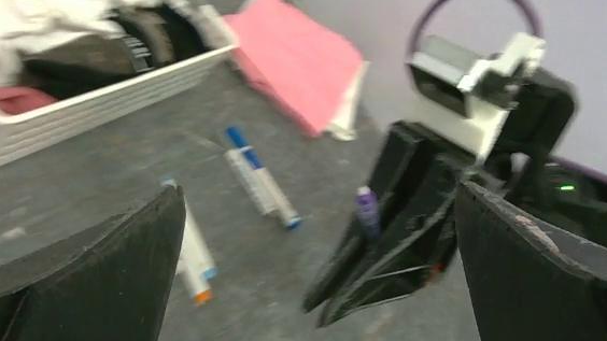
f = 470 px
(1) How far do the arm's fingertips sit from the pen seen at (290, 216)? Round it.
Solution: 39 centimetres.
